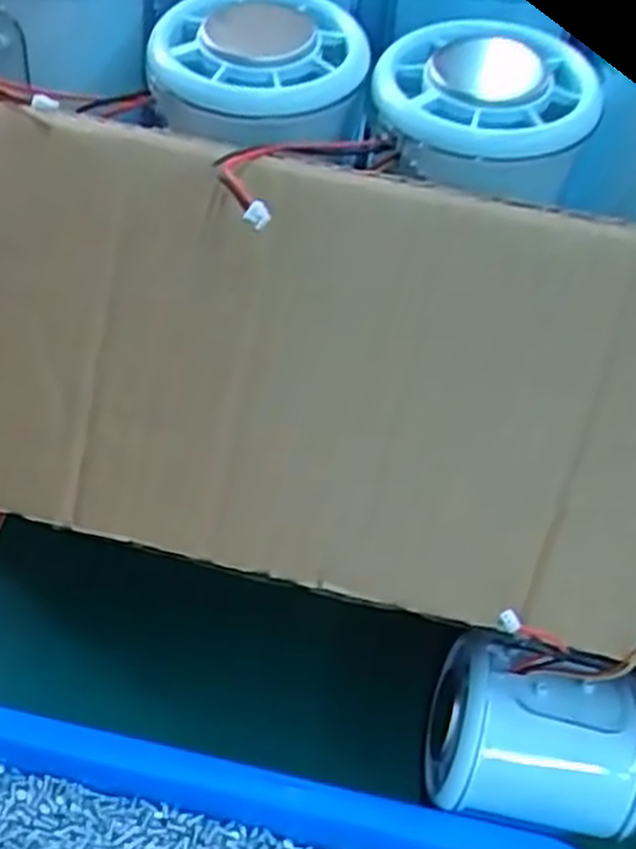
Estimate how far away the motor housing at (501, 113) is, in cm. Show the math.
Endpoints: (371, 104), (603, 104)
True size ≈ 6.1 cm
Size in the image = 603 − 371 = 232 px
Focal length ≈ 890 px
Depth = focal length × true size / size in the image = 890 × 6.1 / 232 = 23.4 cm
